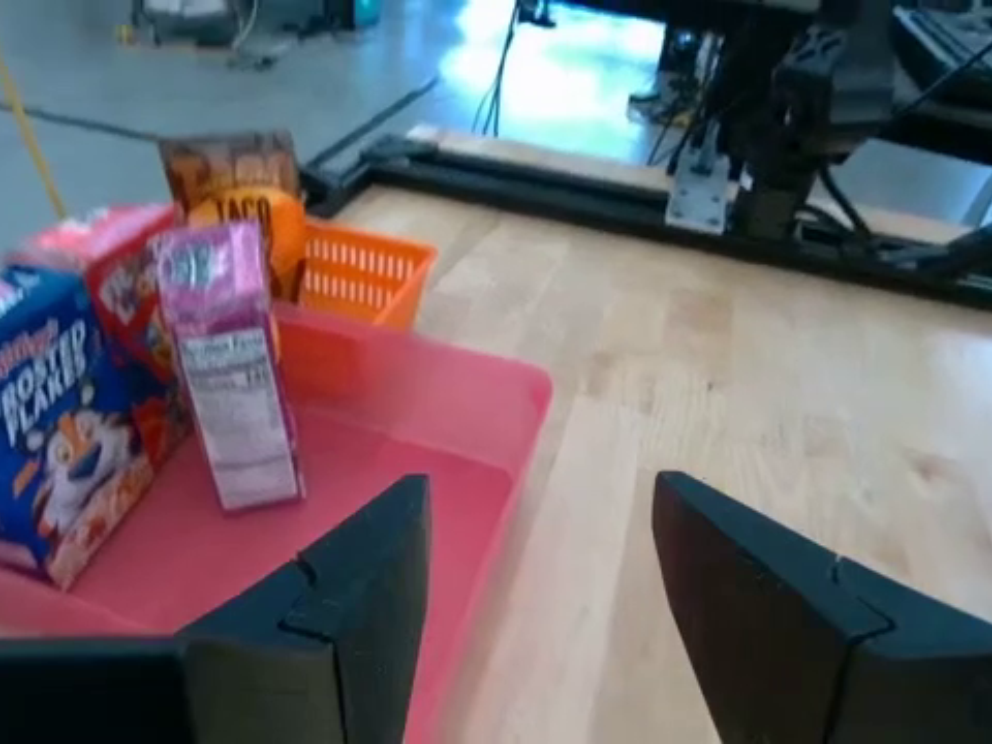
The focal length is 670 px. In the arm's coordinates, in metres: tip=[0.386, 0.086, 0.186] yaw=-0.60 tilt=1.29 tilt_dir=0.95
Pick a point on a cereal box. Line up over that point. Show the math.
Cereal box: pixel (19, 422)
Going straight down, the gripper lands: below the image
Offset right in the image ≈ -0.176 m
Offset up in the image ≈ 0.114 m
Image right, in the arm's axes = (cos(yaw), sin(yaw)) = (cos(-0.60), sin(-0.60)) = (0.825, -0.565)
Image up, in the arm's axes = (-sin(yaw), cos(yaw)) = (0.565, 0.825)
Move = offset right * image right + offset up * image up = -0.176 * (0.825, -0.565) + 0.114 * (0.565, 0.825) = (-0.081, 0.193) m
Goal = tip + move = (0.386, 0.086) + (-0.081, 0.193) = (0.305, 0.279) m
Distance to move = sqrt((-0.081)^2 + 0.193^2) = 0.209 m
Lined up before moving (within 0.02 m)? 0.209 >= 0.02, so no
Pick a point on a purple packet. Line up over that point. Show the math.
Purple packet: pixel (232, 373)
Going straight down, the gripper lands: below the image
Offset right in the image ≈ -0.104 m
Offset up in the image ≈ 0.141 m
Image right, in the arm's axes = (cos(yaw), sin(yaw)) = (cos(-0.60), sin(-0.60)) = (0.825, -0.565)
Image up, in the arm's axes = (-sin(yaw), cos(yaw)) = (0.565, 0.825)
Move = offset right * image right + offset up * image up = -0.104 * (0.825, -0.565) + 0.141 * (0.565, 0.825) = (-0.006, 0.175) m
Goal = tip + move = (0.386, 0.086) + (-0.006, 0.175) = (0.380, 0.261) m
Distance to move = sqrt((-0.006)^2 + 0.175^2) = 0.175 m
Lined up before moving (within 0.02 m)? 0.175 >= 0.02, so no
